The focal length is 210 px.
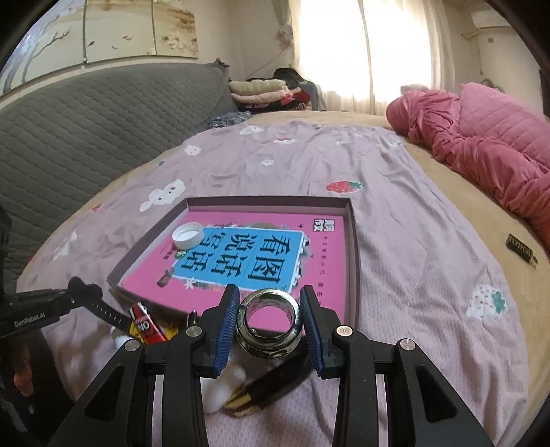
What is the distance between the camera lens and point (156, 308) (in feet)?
0.636

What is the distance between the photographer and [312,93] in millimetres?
2134

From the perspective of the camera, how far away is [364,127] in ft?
2.621

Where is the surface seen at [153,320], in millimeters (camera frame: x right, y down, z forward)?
(-127, 91, 190)

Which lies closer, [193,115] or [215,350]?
[215,350]

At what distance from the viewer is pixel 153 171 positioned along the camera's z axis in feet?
2.072

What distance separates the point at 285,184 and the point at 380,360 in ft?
1.367

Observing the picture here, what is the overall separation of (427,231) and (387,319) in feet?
0.602

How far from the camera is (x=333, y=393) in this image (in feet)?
0.442

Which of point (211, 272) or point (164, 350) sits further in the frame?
point (211, 272)

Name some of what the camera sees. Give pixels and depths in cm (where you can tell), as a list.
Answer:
- metal ring [270,323]
- box [354,254]: 22.5 cm
- book [254,254]: 27.6 cm
- red tube [146,325]: 18.3 cm

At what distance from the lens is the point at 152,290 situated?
0.241 meters

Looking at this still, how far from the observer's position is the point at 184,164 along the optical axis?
0.638 meters

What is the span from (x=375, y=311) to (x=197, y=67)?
1.817 metres

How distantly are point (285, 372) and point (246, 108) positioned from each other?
2.031 m

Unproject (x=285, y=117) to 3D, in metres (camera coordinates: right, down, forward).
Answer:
(0.099, -0.806, 1.286)

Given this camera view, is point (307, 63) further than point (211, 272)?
Yes

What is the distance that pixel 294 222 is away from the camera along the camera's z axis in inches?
12.91
